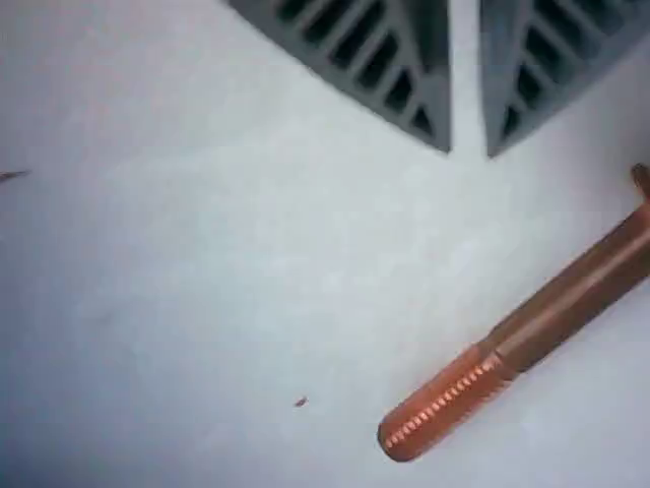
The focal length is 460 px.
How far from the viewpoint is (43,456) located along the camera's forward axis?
13.9 centimetres

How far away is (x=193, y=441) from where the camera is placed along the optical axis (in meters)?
0.142

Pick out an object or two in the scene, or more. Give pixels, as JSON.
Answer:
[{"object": "copper bolt", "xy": [528, 336]}]

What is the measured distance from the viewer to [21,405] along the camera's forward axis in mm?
142

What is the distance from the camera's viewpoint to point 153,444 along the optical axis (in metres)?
0.141

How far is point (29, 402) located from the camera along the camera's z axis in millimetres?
142

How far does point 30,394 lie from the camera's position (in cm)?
14.3

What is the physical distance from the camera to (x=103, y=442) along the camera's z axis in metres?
0.141

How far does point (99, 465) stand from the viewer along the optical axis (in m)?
0.139
